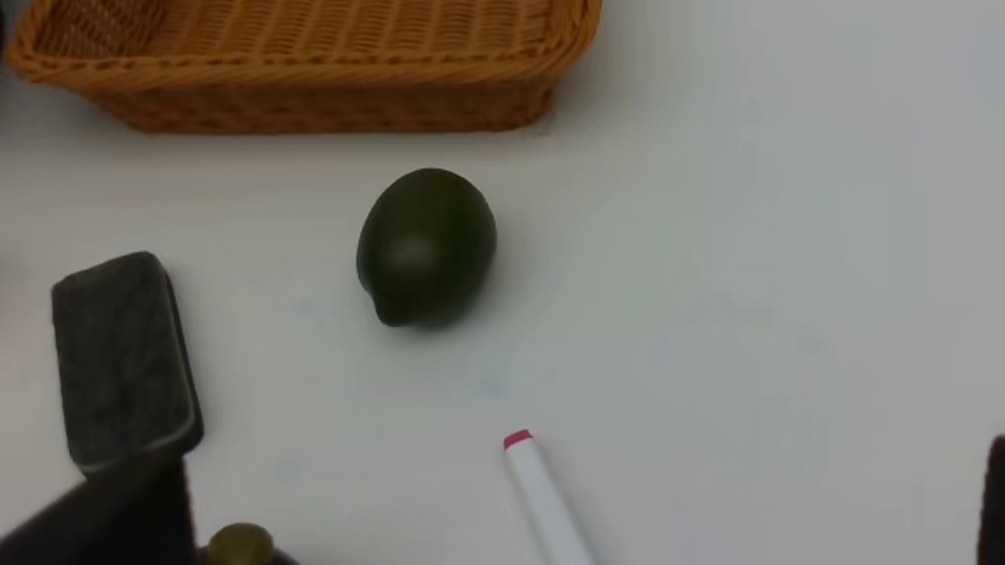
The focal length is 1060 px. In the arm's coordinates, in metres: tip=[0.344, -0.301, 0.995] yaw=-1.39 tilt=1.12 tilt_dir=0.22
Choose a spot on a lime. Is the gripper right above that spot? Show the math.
Lime: at (426, 245)
Spot straight below the gripper: below the picture
Offset right in the picture ≈ -0.065 m
Offset up in the picture ≈ 0.227 m
Picture right, in the arm's axes = (cos(yaw), sin(yaw)) = (cos(-1.39), sin(-1.39)) = (0.180, -0.984)
Picture up, in the arm's axes = (-sin(yaw), cos(yaw)) = (0.984, 0.180)
Move = offset right × picture right + offset up × picture up = -0.065 × (0.180, -0.984) + 0.227 × (0.984, 0.180) = (0.212, 0.105) m
New position = tip + move = (0.344, -0.301) + (0.212, 0.105) = (0.556, -0.196) m
Distance to move = √(0.212² + 0.105²) = 0.237 m
Lined up (within 0.02 m)? 0.237 ≥ 0.02, so no
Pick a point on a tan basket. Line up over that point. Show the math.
Tan basket: at (313, 94)
Spot straight below the gripper: below the picture
Offset right in the picture ≈ -0.130 m
Offset up in the picture ≈ 0.343 m
Picture right, in the arm's axes = (cos(yaw), sin(yaw)) = (cos(-1.39), sin(-1.39)) = (0.180, -0.984)
Picture up, in the arm's axes = (-sin(yaw), cos(yaw)) = (0.984, 0.180)
Move = offset right × picture right + offset up × picture up = -0.130 × (0.180, -0.984) + 0.343 × (0.984, 0.180) = (0.314, 0.190) m
New position = tip + move = (0.344, -0.301) + (0.314, 0.190) = (0.658, -0.111) m
Distance to move = √(0.314² + 0.190²) = 0.367 m
Already lined up (within 0.02 m)? 0.367 ≥ 0.02, so no
